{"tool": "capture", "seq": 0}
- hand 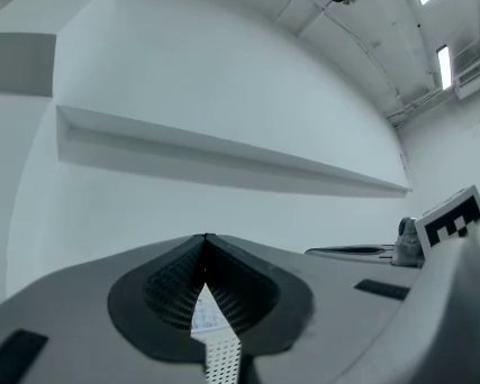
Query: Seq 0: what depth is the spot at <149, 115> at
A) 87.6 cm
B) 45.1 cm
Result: B)
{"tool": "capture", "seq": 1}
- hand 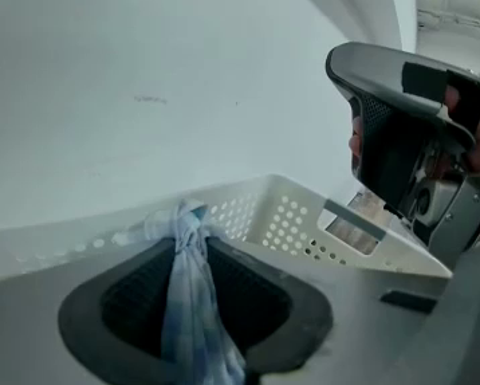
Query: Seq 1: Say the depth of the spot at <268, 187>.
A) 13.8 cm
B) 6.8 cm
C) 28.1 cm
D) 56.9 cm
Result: C)
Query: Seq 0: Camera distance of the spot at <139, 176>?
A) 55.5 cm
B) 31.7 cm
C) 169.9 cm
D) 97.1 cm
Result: A)
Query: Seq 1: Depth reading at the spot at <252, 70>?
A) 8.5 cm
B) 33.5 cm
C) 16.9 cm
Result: B)
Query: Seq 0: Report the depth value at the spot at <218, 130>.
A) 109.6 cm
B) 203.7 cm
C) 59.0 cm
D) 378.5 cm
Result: C)
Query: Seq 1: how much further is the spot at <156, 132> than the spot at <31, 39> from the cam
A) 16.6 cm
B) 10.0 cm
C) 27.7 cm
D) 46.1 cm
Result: A)
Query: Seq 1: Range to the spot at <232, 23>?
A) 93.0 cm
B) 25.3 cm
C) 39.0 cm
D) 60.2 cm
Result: B)
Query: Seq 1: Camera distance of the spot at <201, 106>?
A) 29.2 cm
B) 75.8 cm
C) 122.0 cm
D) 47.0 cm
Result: A)
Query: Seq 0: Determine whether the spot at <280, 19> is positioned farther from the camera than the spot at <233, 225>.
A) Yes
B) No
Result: A)
